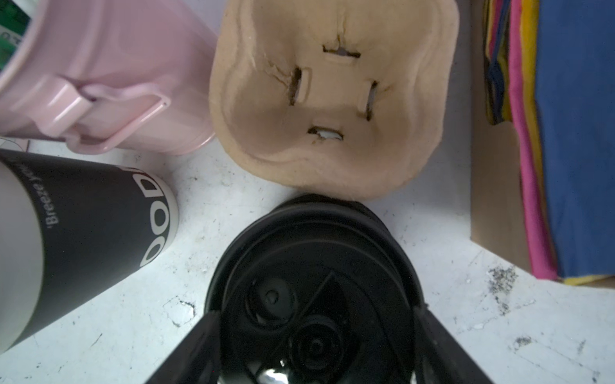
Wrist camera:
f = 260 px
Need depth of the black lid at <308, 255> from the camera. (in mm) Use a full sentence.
Looking through the camera, the black lid at <308, 255> is about 97 mm away.
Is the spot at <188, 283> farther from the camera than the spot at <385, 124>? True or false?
true
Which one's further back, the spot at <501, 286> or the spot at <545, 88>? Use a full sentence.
Comparing how far the spot at <501, 286> and the spot at <545, 88> are from the camera, the farther is the spot at <501, 286>.
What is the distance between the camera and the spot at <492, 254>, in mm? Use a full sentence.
The spot at <492, 254> appears at a camera distance of 163 mm.
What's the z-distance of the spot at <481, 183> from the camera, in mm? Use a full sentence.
The camera is separated from the spot at <481, 183> by 147 mm.
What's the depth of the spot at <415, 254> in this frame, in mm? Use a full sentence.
The estimated depth of the spot at <415, 254> from the camera is 170 mm.
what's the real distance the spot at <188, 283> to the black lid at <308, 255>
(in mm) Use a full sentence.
From the spot at <188, 283> to the black lid at <308, 255> it is 136 mm.
